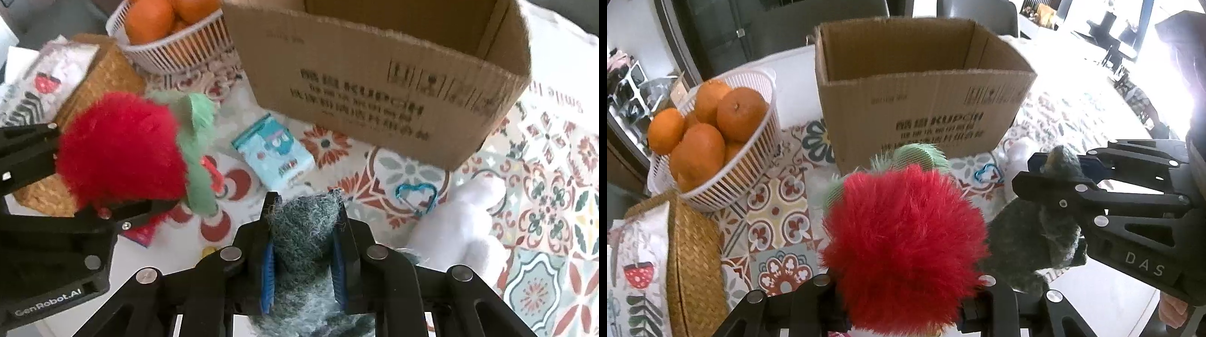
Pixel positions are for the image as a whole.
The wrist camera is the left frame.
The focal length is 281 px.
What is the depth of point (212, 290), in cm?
6.2
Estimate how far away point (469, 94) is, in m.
0.159
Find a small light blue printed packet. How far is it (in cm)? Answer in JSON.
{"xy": [273, 153], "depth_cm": 26.4}
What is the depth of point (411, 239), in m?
0.207
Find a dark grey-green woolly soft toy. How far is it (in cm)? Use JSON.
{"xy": [306, 236], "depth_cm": 8.5}
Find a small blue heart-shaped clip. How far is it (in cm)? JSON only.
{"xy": [416, 196], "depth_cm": 25.2}
